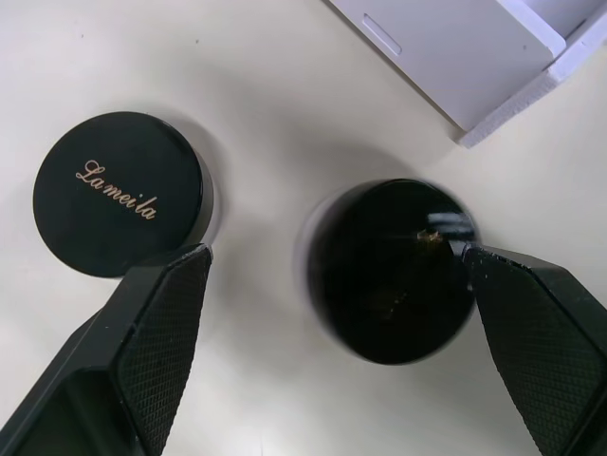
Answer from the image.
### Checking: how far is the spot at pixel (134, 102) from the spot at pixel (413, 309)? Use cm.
Around 12.8 centimeters

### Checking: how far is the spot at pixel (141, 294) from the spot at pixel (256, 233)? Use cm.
Around 7.0 centimeters

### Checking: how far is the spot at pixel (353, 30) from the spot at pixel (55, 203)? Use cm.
Around 12.4 centimeters

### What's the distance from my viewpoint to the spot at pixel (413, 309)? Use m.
Around 0.095 meters

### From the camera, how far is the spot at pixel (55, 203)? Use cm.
Around 11.0 centimeters

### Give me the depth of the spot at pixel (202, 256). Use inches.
Around 3.7 inches

